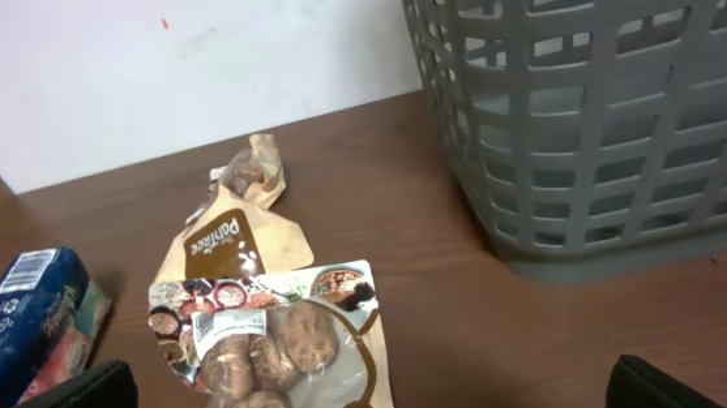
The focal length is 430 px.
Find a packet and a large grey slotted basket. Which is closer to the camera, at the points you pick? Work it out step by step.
Packet: pixel (285, 357), depth ~ 25.9 cm
Large grey slotted basket: pixel (586, 91), depth ~ 17.4 cm
Compare the depths: 17.4 < 25.9
Closer: large grey slotted basket
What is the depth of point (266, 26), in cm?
54.4
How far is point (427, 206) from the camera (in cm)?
39.3
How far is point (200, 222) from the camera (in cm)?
39.1
